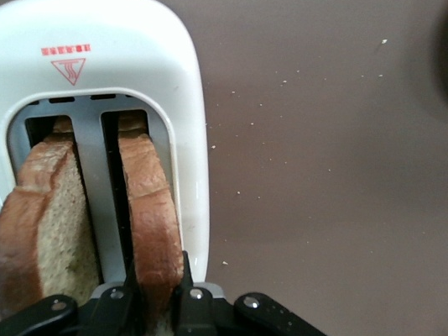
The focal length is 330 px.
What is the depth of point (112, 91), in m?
0.172
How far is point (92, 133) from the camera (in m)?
0.184
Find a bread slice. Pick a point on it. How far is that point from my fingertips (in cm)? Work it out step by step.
Where the fingertips would meet: at (161, 268), depth ~ 16.4 cm
Bread slice: at (158, 254), depth ~ 12.2 cm
Ahead = object depth - fingertip depth = 12.2 - 16.4 = -4.2 cm
Right of the fingertips ~ 0.1 cm
Down from the fingertips ~ -2.1 cm
Total distance = sqrt(ahead**2 + right**2 + down**2) = sqrt((-4.2)**2 + 0.1**2 + (-2.1)**2) = 4.7 cm
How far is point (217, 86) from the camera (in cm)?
33.6
